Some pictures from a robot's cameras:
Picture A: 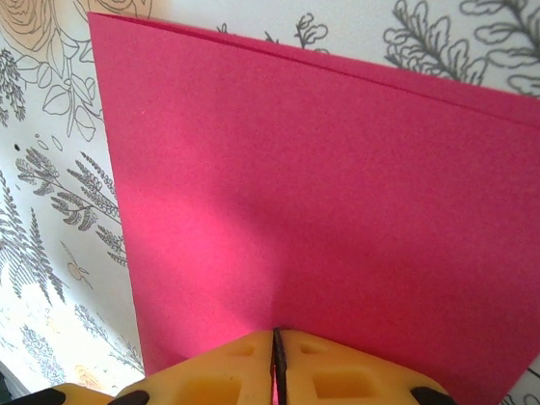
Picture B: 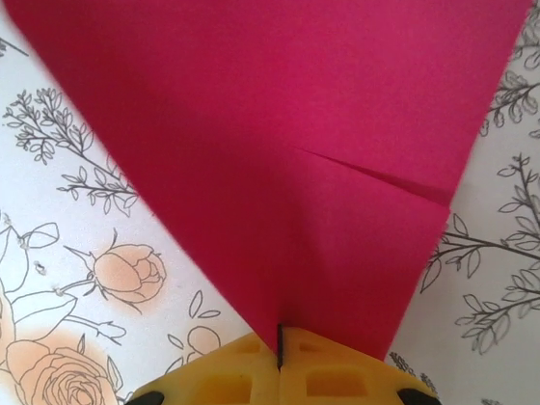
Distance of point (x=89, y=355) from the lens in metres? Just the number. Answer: 0.102
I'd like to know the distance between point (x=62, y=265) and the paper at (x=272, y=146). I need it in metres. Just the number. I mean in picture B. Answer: 0.064
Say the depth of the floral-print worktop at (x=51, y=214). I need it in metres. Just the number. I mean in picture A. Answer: 0.143
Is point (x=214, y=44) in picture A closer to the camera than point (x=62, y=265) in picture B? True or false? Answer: True.
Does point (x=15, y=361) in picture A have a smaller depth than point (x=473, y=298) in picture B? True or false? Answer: False.
